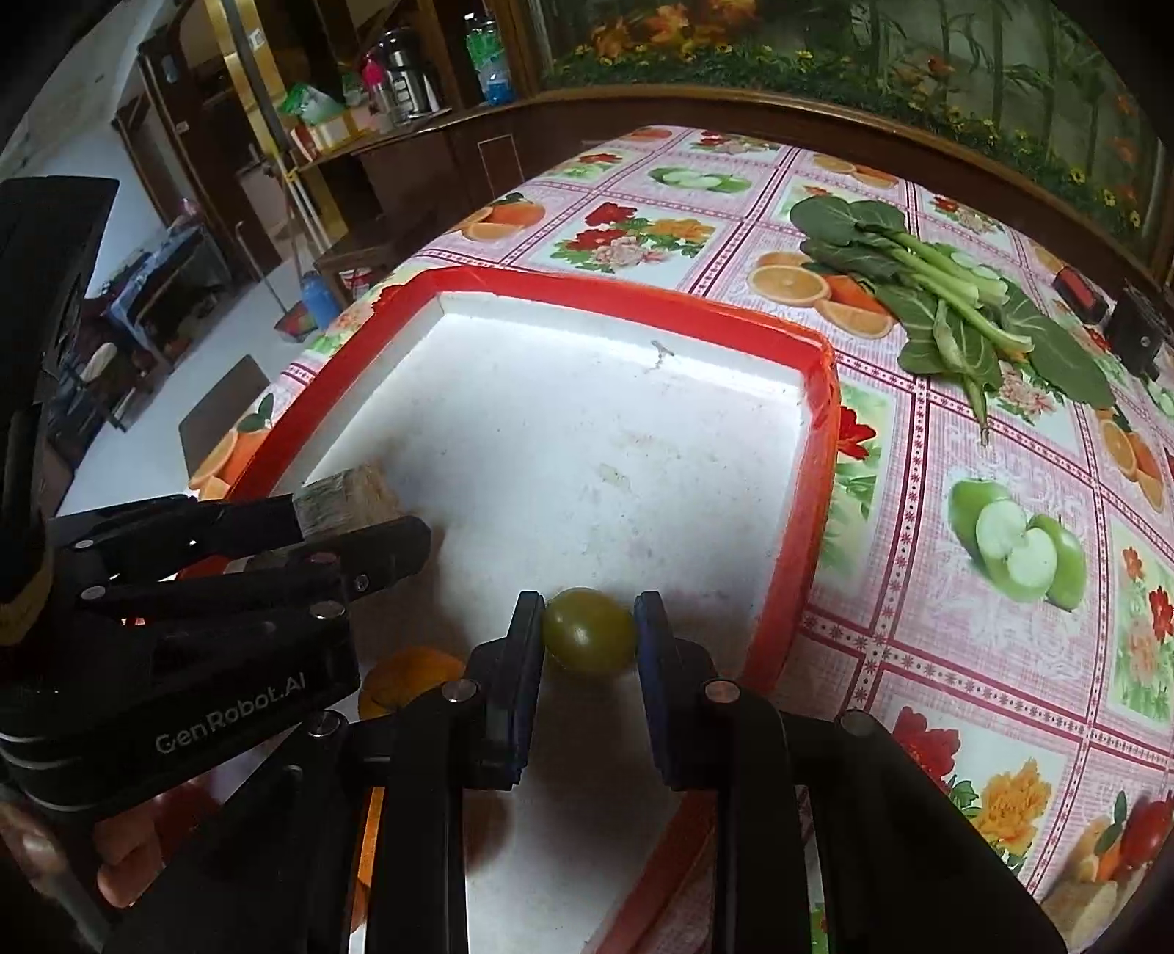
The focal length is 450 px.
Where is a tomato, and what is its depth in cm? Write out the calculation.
Location: (588, 630)
Edges: (589, 588), (589, 674)
Apparent span = 674 - 588 = 86 px
Actual span ~ 2.2 cm
Depth = focal length * actual span / apparent span = 450 * 2.2 / 86 = 11.5 cm
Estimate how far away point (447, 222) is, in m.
1.159
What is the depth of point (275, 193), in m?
2.740
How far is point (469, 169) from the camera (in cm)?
101.9
